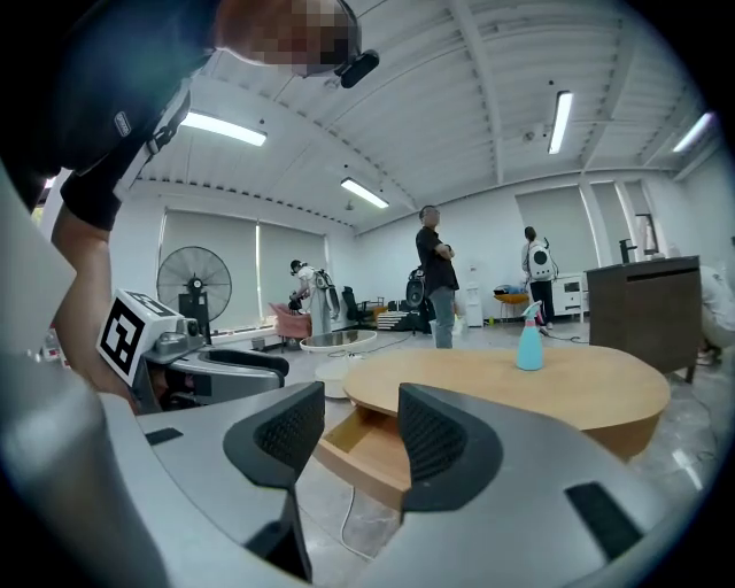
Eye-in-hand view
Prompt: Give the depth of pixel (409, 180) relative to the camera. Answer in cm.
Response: 280.6 cm from the camera.

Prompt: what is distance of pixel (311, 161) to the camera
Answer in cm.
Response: About 211.6 cm.

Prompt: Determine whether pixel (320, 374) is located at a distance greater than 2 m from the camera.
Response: No

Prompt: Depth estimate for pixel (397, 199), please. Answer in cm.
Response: That's 314.6 cm.

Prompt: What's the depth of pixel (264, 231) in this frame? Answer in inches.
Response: It's roughly 121.1 in from the lens.

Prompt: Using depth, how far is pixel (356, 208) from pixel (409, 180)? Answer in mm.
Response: I'd say 1384 mm.

